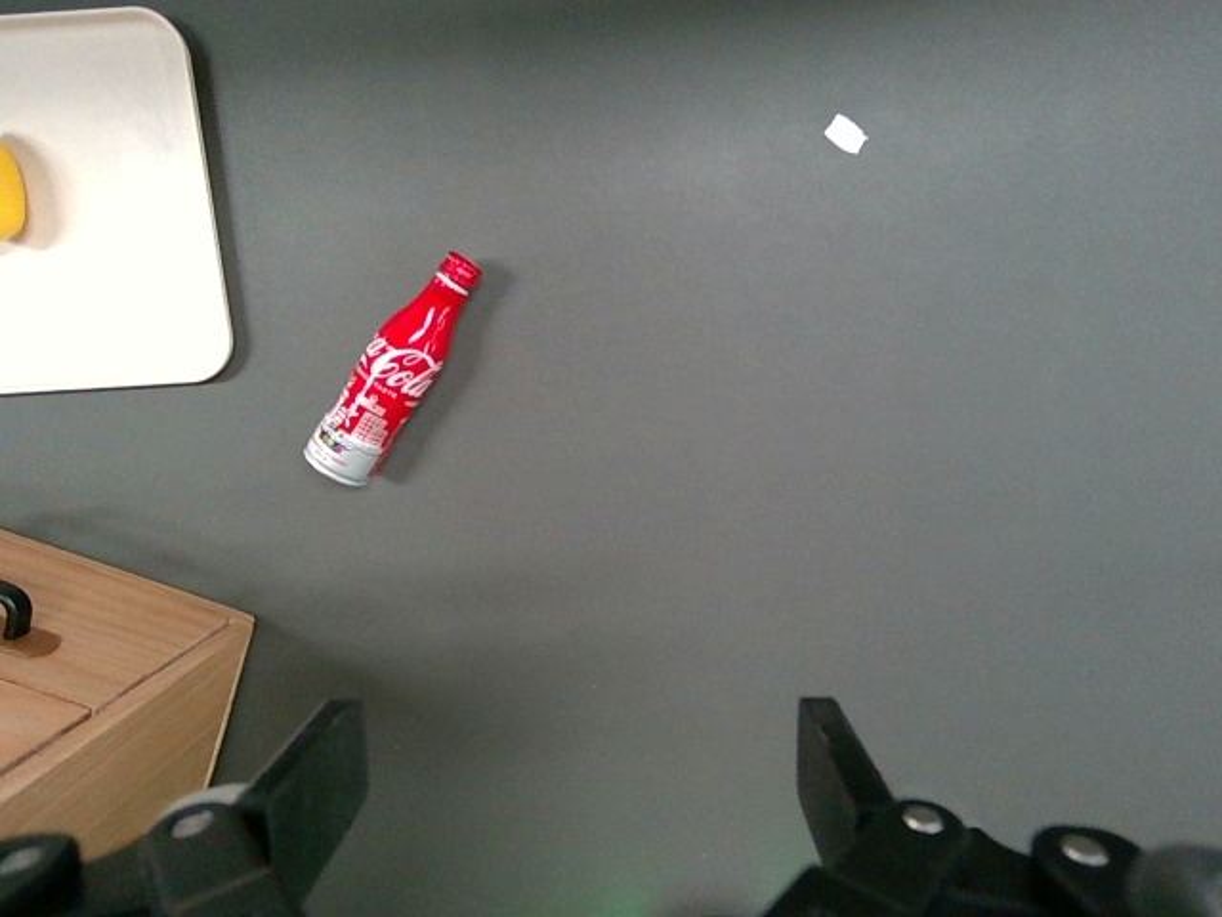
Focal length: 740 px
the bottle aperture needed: 5.3 cm.
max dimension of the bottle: 18.9 cm.
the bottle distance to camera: 52.1 cm.
